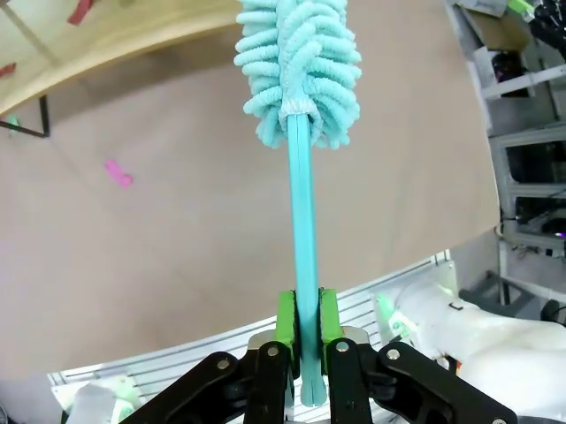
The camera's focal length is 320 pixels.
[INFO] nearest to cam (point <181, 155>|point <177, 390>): point <177, 390>
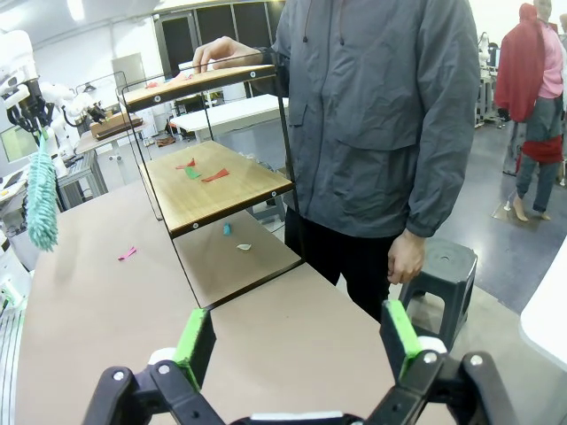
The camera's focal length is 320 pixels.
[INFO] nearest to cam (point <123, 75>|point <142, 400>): point <142, 400>
